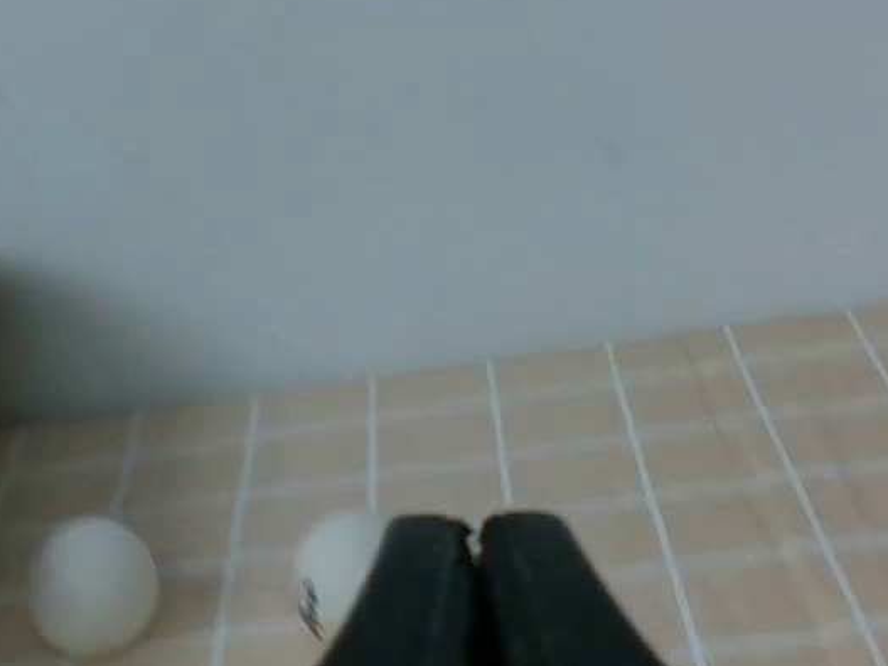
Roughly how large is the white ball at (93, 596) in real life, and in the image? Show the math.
Real size ≈ 4.1 cm
Edges: (93, 518), (93, 655)
Size in the image = 655 − 518 = 137 px
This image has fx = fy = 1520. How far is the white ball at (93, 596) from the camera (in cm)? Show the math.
Distance = focal length × real size ÷ size in the image = 1520 × 4.1 ÷ 137 = 45.5 cm
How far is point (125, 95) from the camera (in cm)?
57.8
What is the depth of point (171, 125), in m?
0.583
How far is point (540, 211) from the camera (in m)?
0.597
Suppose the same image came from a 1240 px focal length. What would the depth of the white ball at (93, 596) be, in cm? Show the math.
Distance = focal length × real size ÷ size in the image = 1240 × 4.1 ÷ 137 = 37.1 cm
